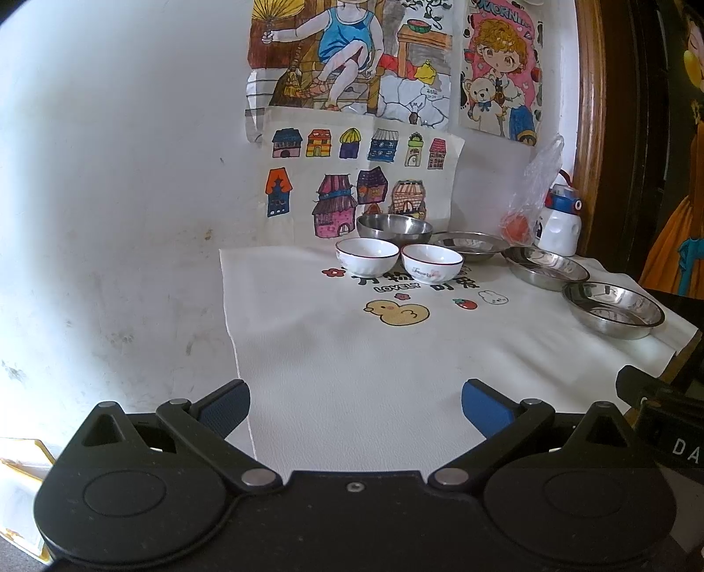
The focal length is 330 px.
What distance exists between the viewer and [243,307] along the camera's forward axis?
1.165ft

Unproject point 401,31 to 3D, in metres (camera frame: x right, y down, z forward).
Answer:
(0.085, -0.487, 0.437)

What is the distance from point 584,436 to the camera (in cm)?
6.5

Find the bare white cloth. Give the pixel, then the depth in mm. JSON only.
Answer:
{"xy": [352, 374], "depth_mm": 266}

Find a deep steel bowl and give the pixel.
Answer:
(394, 227)

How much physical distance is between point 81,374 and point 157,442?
662mm

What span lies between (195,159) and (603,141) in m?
0.86

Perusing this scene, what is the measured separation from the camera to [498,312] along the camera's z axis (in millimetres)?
382

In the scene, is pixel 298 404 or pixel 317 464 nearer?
pixel 317 464

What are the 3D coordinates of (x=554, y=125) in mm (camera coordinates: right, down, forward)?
(514, -457, 639)

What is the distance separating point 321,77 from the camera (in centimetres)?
44.2

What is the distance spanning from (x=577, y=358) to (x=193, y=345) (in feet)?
2.01

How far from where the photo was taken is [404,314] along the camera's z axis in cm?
36.1

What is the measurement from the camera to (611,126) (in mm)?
526

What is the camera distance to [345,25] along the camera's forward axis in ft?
1.32

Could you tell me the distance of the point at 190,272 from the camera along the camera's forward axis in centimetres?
50.9

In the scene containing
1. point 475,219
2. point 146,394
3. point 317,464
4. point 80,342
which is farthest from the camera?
point 475,219

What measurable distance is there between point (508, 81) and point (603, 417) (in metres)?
0.76

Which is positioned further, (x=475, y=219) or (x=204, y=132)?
(x=475, y=219)
